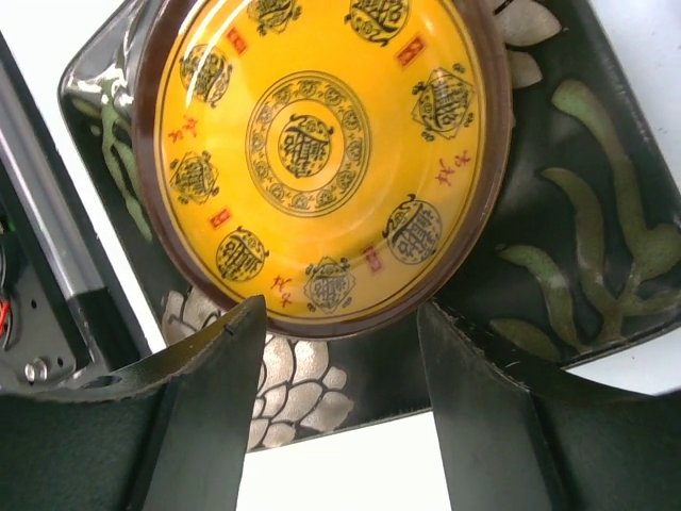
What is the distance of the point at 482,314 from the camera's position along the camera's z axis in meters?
0.135

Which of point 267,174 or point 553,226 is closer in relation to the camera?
point 553,226

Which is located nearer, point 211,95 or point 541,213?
point 541,213

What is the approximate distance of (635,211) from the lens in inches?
4.24

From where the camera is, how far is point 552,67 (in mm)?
115

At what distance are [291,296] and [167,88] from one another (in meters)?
0.096

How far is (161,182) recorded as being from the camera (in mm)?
177

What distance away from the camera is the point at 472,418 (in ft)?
0.295

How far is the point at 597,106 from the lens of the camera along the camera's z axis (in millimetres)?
110

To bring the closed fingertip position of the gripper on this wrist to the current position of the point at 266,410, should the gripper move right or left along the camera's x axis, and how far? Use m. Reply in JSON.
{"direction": "left", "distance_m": 0.028}

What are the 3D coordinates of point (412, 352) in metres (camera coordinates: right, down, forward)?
(0.025, 0.037, 0.147)

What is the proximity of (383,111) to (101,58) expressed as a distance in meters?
0.131

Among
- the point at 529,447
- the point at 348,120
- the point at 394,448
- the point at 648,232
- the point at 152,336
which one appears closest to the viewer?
the point at 529,447

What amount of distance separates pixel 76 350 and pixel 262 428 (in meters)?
0.155

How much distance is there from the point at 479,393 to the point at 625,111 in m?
0.082

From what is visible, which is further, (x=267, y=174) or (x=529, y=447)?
(x=267, y=174)

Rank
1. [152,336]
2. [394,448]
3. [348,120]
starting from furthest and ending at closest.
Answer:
[152,336], [394,448], [348,120]

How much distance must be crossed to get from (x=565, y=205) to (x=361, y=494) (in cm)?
14.8

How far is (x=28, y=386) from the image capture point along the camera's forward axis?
10.99 inches

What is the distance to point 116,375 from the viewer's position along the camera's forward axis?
0.083 metres

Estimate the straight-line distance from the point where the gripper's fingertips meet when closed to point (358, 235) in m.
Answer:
0.022

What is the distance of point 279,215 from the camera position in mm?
163

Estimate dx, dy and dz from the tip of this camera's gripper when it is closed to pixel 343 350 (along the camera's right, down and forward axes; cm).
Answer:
(0.2, 2.3, 1.0)

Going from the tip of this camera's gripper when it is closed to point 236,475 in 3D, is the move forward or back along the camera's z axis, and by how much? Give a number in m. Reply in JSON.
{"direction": "back", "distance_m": 0.036}

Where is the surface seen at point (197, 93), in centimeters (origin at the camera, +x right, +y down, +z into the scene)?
(-5.6, -6.0, 16.6)

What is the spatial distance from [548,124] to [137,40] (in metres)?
0.162

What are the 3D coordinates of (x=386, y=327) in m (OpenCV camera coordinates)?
(0.017, 0.029, 0.151)
